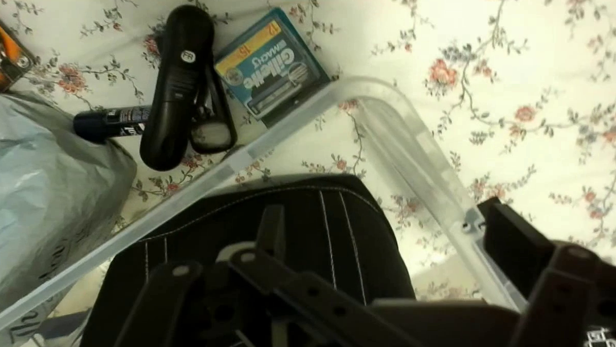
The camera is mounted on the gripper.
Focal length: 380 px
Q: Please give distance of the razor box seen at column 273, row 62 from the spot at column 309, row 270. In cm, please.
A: about 23.1 centimetres
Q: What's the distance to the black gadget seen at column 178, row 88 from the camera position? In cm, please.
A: about 43.1 centimetres
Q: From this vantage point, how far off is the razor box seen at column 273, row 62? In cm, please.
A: about 42.5 centimetres
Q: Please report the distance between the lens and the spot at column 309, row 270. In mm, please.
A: about 385 millimetres
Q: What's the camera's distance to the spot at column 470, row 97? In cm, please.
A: about 45.2 centimetres
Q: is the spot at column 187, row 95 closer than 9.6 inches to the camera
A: no
